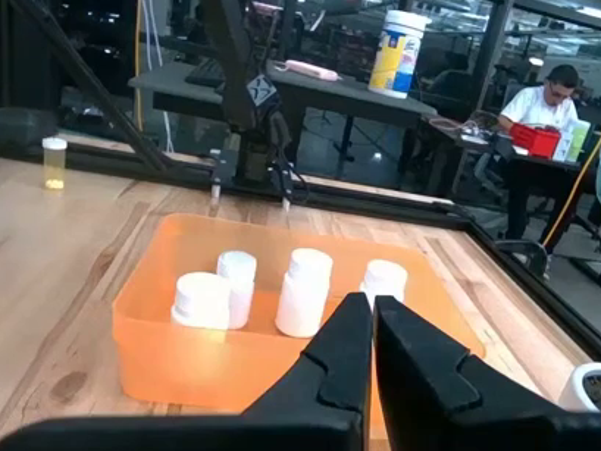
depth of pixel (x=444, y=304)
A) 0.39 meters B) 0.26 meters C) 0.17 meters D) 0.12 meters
A
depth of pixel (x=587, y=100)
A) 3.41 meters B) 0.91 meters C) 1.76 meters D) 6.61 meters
A
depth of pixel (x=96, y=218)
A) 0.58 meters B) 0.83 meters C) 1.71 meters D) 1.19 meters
A
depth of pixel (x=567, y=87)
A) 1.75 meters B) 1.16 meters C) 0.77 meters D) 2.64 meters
D
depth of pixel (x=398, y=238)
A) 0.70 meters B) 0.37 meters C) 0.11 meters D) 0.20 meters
A
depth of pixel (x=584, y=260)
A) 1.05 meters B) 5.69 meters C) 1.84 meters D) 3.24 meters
D
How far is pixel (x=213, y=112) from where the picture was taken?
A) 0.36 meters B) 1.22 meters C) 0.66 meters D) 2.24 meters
B
